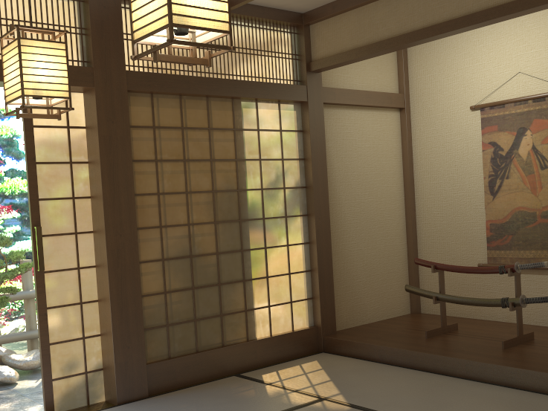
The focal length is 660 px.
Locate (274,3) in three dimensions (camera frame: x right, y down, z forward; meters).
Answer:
(0.00, -1.67, 5.52)

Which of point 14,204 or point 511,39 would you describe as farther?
point 14,204

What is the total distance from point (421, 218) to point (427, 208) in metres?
0.12

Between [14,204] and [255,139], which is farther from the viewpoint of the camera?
[14,204]

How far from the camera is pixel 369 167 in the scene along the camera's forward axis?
255 inches

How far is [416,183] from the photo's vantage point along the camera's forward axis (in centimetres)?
679

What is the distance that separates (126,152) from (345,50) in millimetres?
2114

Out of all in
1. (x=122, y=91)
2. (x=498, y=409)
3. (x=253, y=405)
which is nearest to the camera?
(x=498, y=409)

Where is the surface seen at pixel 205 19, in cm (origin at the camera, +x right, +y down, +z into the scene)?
(-20, -54, 194)

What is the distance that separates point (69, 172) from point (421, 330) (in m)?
3.35

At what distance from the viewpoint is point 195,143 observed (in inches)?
204

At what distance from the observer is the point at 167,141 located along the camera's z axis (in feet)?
16.4

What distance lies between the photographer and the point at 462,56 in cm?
635

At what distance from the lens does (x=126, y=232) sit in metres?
4.64

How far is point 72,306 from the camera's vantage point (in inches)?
179

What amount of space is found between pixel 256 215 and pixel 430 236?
6.80 ft

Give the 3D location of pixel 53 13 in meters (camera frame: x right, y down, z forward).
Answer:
(-1.50, -1.30, 4.44)

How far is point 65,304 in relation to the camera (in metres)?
4.52

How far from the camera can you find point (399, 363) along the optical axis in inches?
207

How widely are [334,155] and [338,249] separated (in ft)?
2.85

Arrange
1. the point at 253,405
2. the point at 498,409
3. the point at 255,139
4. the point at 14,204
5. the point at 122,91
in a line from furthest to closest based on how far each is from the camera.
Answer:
the point at 14,204, the point at 255,139, the point at 122,91, the point at 253,405, the point at 498,409

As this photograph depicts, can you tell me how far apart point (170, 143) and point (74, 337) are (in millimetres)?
1610

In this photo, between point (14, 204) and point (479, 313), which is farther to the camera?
point (14, 204)
